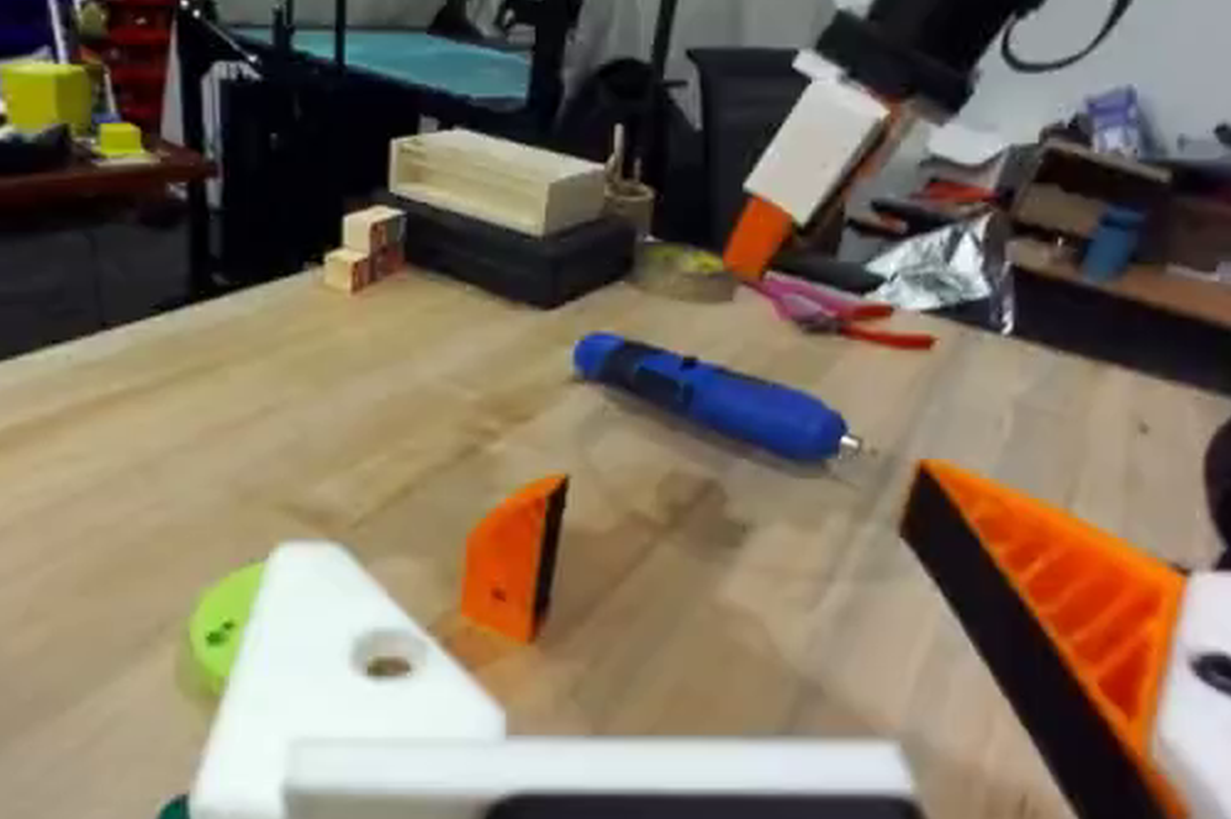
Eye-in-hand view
the screwdriver overall length	8.4in
grip width for the screwdriver	1.8in
camera-to-screwdriver distance	24.3in
